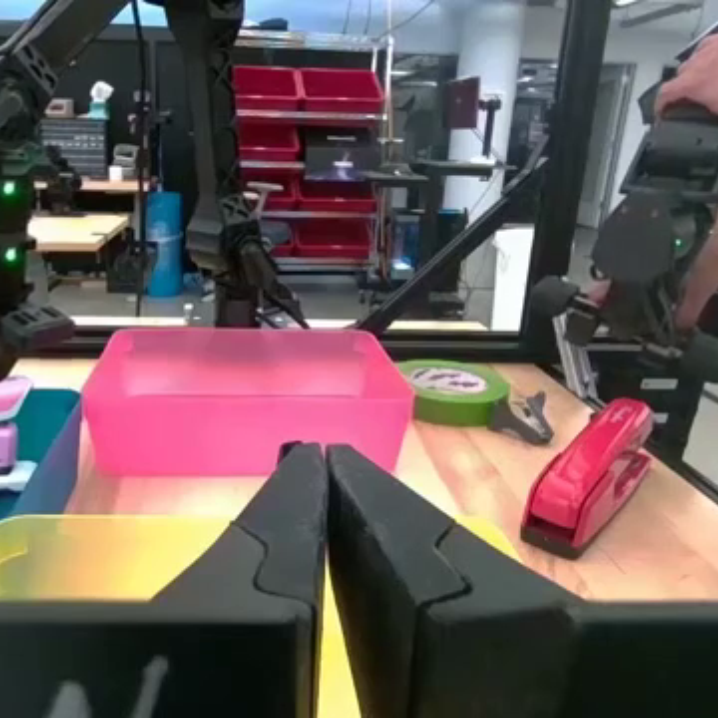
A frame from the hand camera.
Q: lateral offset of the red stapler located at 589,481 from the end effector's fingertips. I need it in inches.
7.7 inches to the right

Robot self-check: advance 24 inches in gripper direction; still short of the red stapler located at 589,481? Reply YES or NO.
NO

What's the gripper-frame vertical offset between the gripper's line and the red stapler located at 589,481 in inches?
6.2 inches down

